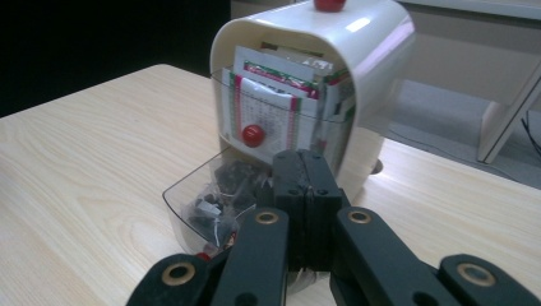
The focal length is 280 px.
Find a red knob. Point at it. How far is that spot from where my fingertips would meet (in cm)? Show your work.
Where the fingertips would meet: at (291, 169), depth ≈ 11.2 cm
Red knob: at (253, 135), depth ≈ 20.2 cm
Forward = object depth − fingertip depth = 20.2 − 11.2 = 9.0 cm
Right of the fingertips ≈ -2.1 cm
Down from the fingertips ≈ -1.9 cm
Distance = √(forward² + right² + down²) = √(9.0² + (-2.1)² + (-1.9)²) = 9.4 cm
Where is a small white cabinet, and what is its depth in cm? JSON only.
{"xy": [371, 43], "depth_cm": 18.8}
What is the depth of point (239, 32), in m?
0.213
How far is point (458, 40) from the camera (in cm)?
123.7
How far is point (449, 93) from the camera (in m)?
2.012
